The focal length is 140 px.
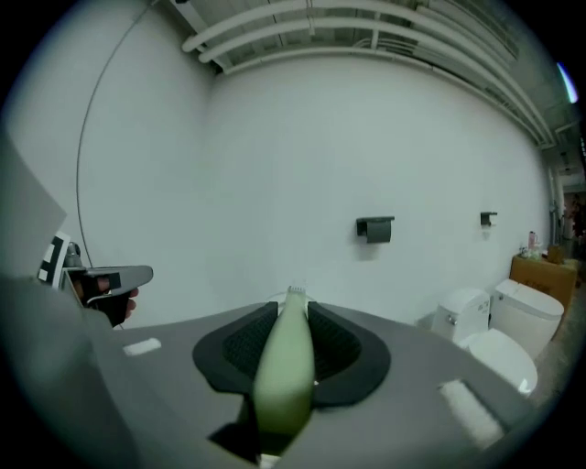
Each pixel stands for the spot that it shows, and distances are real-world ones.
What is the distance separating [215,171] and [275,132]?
46.5 centimetres

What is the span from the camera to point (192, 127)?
716mm

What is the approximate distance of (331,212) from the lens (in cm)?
70.7

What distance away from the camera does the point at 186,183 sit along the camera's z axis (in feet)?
2.398

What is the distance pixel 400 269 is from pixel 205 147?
1.512 metres

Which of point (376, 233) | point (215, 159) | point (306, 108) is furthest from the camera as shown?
point (215, 159)

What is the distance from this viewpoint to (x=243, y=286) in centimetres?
82.2

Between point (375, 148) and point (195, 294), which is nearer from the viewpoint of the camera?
point (375, 148)

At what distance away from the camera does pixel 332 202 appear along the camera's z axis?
70.3 cm

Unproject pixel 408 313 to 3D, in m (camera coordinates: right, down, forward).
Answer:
(0.732, 0.499, 0.648)

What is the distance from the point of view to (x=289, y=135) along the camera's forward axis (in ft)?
2.340

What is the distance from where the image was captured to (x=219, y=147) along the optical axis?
79.6 centimetres

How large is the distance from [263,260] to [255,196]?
377 mm

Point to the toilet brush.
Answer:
[285, 366]

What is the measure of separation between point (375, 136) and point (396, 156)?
16.8cm

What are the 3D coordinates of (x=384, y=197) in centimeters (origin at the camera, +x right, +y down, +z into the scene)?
(49.1, -20.1, 65.2)

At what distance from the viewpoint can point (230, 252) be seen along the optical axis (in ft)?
2.706

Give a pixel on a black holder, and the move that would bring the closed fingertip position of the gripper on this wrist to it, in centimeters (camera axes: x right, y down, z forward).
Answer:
[375, 227], offset (39.0, -8.6, 47.5)

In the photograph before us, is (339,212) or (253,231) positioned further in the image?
(253,231)
